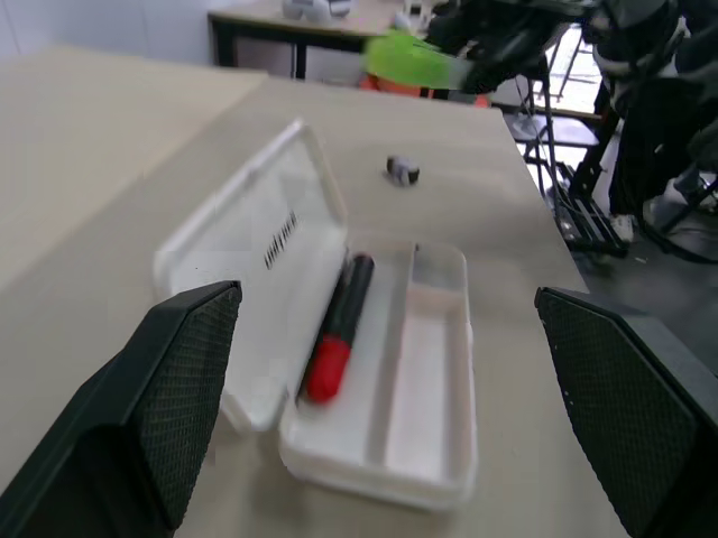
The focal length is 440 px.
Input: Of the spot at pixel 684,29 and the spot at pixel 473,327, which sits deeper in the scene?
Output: the spot at pixel 684,29
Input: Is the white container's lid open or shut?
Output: open
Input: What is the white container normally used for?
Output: It is used for storing small items such as pens and pencils.
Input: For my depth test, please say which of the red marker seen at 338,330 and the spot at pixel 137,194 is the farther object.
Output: the spot at pixel 137,194
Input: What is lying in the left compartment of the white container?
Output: a black and red marker
